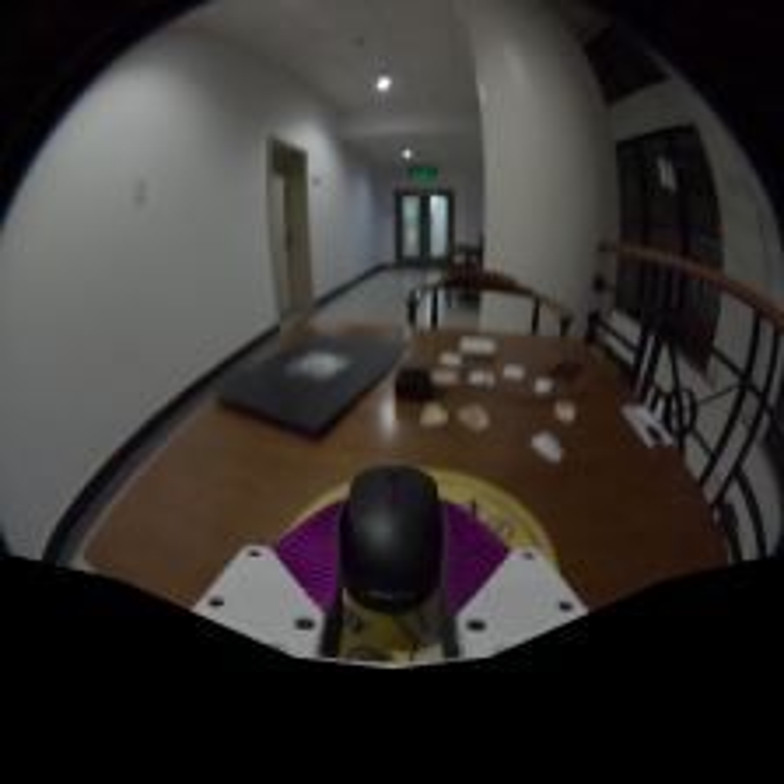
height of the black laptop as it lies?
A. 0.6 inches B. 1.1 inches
A. 0.6 inches
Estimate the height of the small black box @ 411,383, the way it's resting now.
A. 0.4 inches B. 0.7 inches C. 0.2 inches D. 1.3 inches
D. 1.3 inches
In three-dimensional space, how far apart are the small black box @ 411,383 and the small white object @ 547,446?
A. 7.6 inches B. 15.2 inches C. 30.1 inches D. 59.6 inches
A. 7.6 inches
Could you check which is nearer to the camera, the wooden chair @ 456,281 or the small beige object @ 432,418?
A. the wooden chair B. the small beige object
B. the small beige object
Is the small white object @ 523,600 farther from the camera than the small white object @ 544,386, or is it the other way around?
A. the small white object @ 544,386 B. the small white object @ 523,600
A. the small white object @ 544,386
